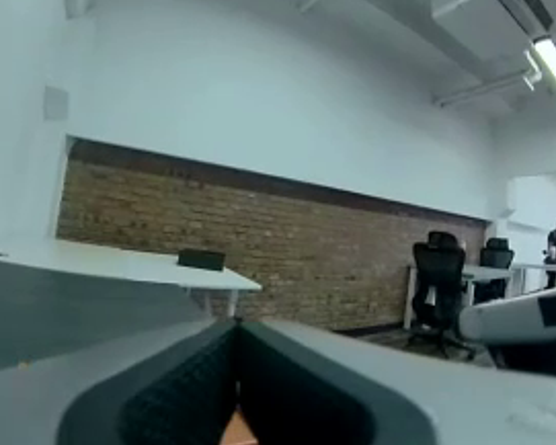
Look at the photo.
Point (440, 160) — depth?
Roughly 3.242 m from the viewpoint.
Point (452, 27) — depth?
Roughly 1.916 m from the viewpoint.
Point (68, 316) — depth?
Roughly 0.577 m from the viewpoint.
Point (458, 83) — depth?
Roughly 3.200 m from the viewpoint.
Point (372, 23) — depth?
Roughly 2.410 m from the viewpoint.
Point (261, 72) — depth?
Roughly 2.058 m from the viewpoint.
